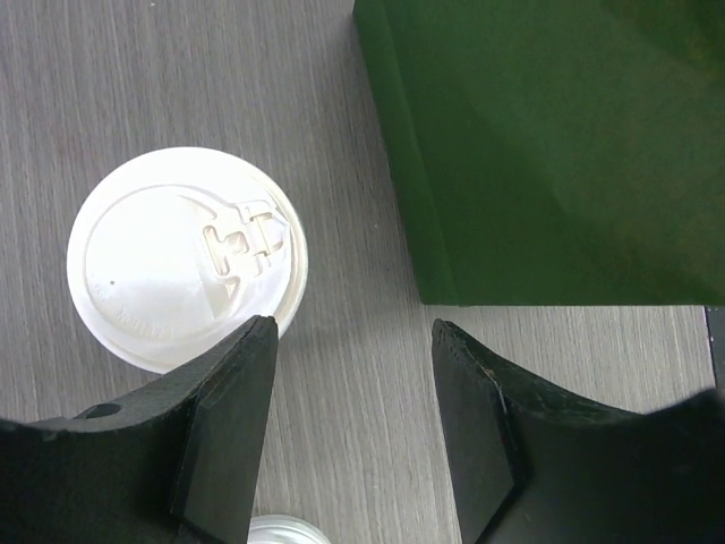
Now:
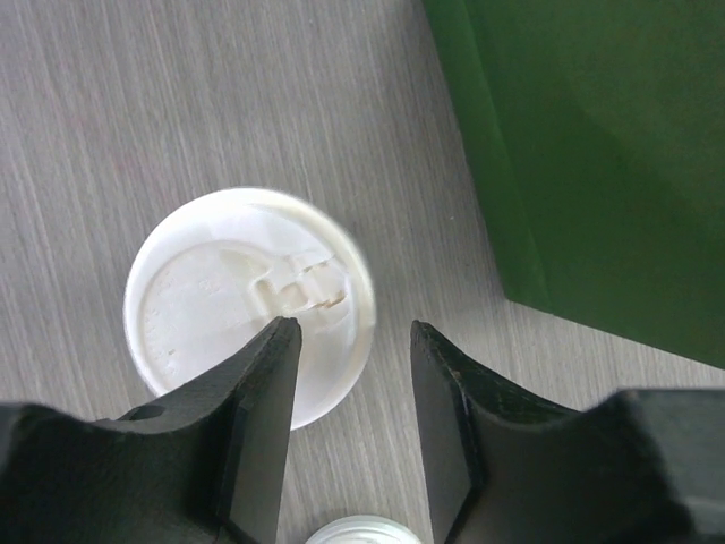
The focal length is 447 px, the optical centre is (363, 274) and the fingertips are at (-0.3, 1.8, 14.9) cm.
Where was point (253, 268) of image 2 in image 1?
[202, 214]
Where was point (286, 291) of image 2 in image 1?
[231, 239]
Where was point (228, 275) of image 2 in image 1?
[178, 218]
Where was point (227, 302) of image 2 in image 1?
[174, 242]
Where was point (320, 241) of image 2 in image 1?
[267, 194]
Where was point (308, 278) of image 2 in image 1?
[253, 227]
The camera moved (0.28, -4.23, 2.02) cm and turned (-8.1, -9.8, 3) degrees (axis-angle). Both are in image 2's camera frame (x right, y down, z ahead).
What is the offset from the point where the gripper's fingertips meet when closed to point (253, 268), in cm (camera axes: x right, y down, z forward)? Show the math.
In image 1: (202, 214)
Lens distortion: small
Corrected for the turn = (202, 214) rotated by (8.1, 9.8, -3) degrees = (277, 159)
Parallax in y = 159 − 268 = -109 px
Pixels from centre = 159 − 274 = -115 px
Depth = (focal length × move down − pixels from centre × move ahead) ÷ parallax = (447 × (-4.23) − (-115) × 2.02) ÷ (-109) = (-1890.81 − (-232.3)) ÷ (-109) = -1658.51 ÷ (-109) = 15.2 cm
Right of the camera = (x − centre x) × depth ÷ focal length = (253 − 363) × 15.2 ÷ 447 = -3.7 cm
Down from the camera = (y − centre y) × depth ÷ focal length = (268 − 274) × 15.2 ÷ 447 = -0.2 cm
From the fingertips = (right, down, depth) − fingertips = (-3.7, -0.2, 15.2) − (-0.3, 1.8, 14.9) = (-3.4, -2.0, 0.3) cm
Would the fingertips close on that exact spot? no
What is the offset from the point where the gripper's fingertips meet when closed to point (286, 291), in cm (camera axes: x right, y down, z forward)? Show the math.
In image 1: (231, 239)
Lens distortion: small
Corrected for the turn = (231, 239) rotated by (8.1, 9.8, -3) degrees = (306, 182)
Parallax in y = 182 − 291 = -109 px
Pixels from centre = 182 − 274 = -92 px
Depth = (focal length × move down − pixels from centre × move ahead) ÷ parallax = (447 × (-4.23) − (-92) × 2.02) ÷ (-109) = (-1890.81 − (-185.84)) ÷ (-109) = -1704.97 ÷ (-109) = 15.6 cm
Right of the camera = (x − centre x) × depth ÷ focal length = (286 − 363) × 15.6 ÷ 447 = -2.7 cm
Down from the camera = (y − centre y) × depth ÷ focal length = (291 − 274) × 15.6 ÷ 447 = 0.6 cm
From the fingertips = (right, down, depth) − fingertips = (-2.7, 0.6, 15.6) − (-0.3, 1.8, 14.9) = (-2.4, -1.2, 0.7) cm
Would the fingertips close on that exact spot? maybe
